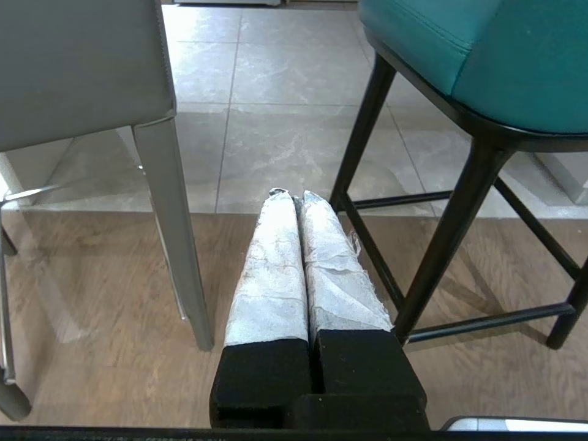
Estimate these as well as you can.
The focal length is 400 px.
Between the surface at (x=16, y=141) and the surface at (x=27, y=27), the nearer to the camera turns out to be the surface at (x=27, y=27).
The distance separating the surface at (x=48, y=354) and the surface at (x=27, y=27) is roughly 67.8 cm.
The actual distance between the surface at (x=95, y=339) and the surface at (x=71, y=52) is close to 63.7 cm.
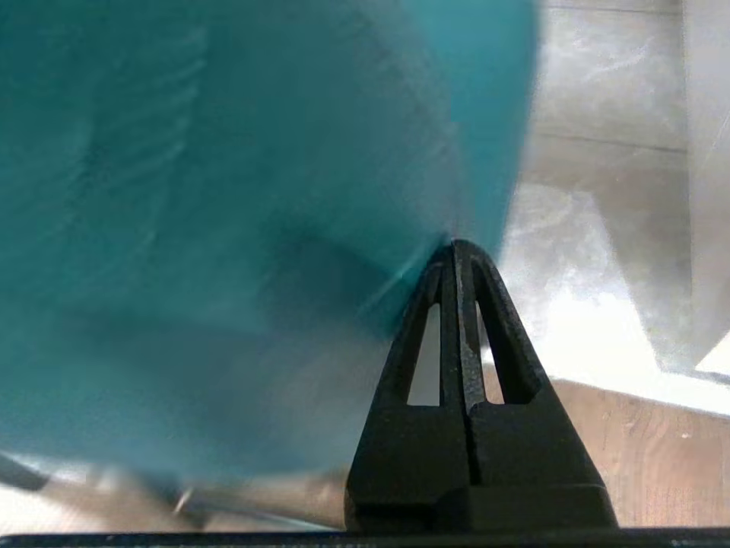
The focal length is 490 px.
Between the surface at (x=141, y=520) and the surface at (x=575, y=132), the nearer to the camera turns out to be the surface at (x=141, y=520).
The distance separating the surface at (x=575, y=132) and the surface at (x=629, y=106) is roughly 16.1 cm.
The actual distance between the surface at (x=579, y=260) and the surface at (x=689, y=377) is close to 27.3 cm.
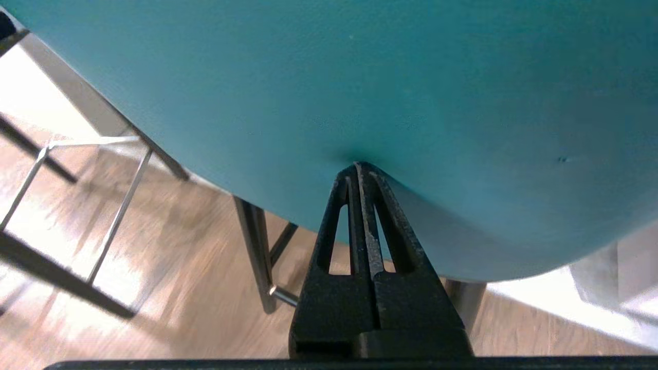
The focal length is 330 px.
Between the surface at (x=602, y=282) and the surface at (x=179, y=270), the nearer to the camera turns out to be the surface at (x=602, y=282).
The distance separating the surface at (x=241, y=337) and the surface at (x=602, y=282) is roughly 78.5 cm.
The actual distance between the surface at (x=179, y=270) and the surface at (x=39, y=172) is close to 69.1 cm.
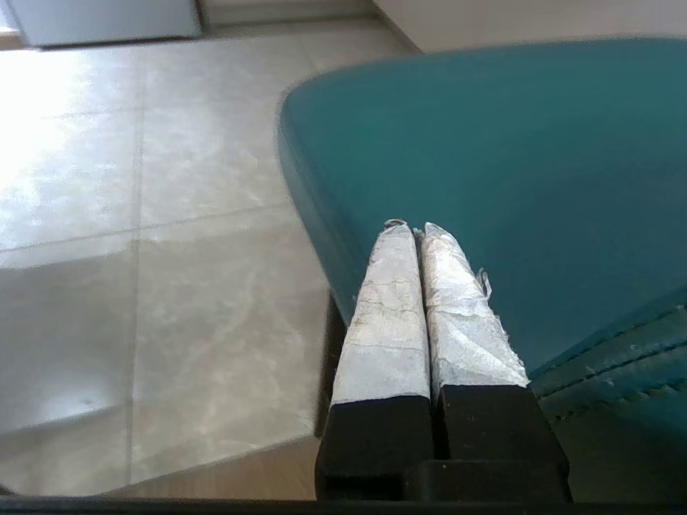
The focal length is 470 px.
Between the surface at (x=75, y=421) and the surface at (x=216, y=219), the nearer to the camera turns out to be the surface at (x=75, y=421).
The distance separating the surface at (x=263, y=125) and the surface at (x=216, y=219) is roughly 42.9 cm.
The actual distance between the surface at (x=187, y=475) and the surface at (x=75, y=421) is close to 21.8 cm.
